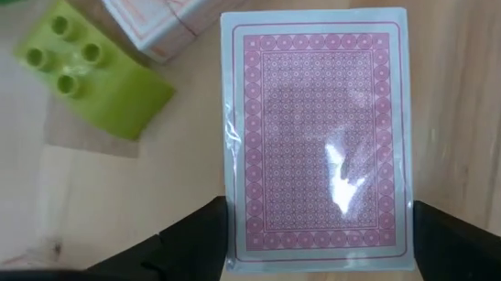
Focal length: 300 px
1. how wide the lime studded brick near (88,81) is?
3.1 cm
2. what depth is the pink-backed card pack near (317,140) at
10.1 cm
3. What's the depth of the lime studded brick near (88,81) in this frame?
11.8 cm
